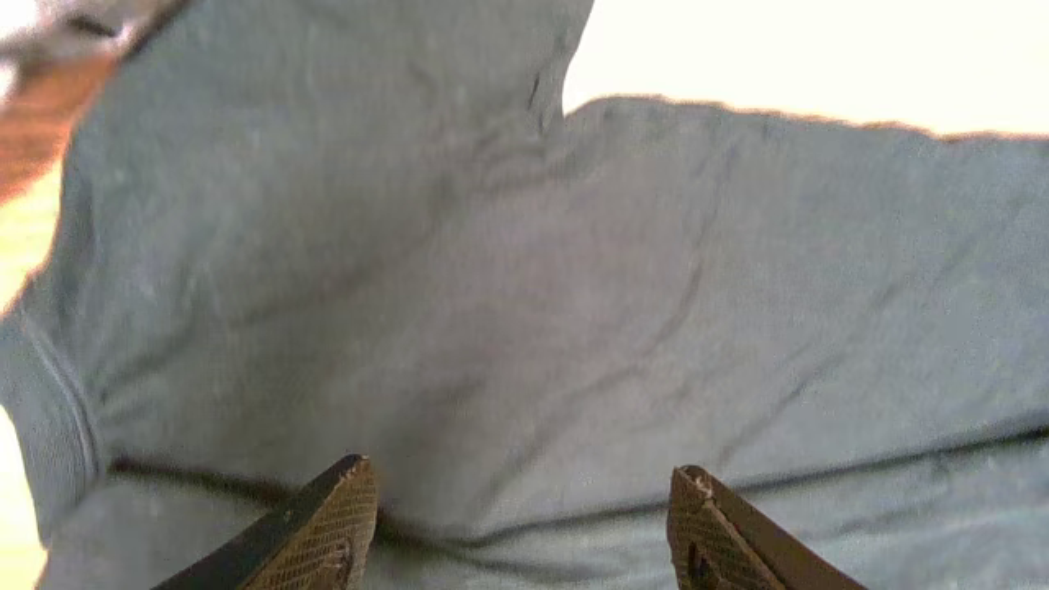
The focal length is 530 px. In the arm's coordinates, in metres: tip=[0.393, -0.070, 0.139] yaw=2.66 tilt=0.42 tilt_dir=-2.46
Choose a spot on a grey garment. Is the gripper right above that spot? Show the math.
Grey garment: pixel (423, 276)
Where the gripper would land: (467, 346)
Gap right in the image ~ -0.019 m
Gap up in the image ~ 0.032 m
Image right, in the arm's axes = (cos(yaw), sin(yaw)) = (cos(2.66), sin(2.66)) = (-0.886, 0.463)
Image up, in the arm's axes = (-sin(yaw), cos(yaw)) = (-0.463, -0.886)
Move = gap right * image right + gap up * image up = -0.019 * (-0.886, 0.463) + 0.032 * (-0.463, -0.886) = (0.002, -0.037) m
New position = tip + move = (0.393, -0.070) + (0.002, -0.037) = (0.395, -0.107) m
Distance to move = sqrt(0.002**2 + (-0.037)**2) = 0.037 m
Lined up (within 0.02 m)? 0.037 >= 0.02, so no
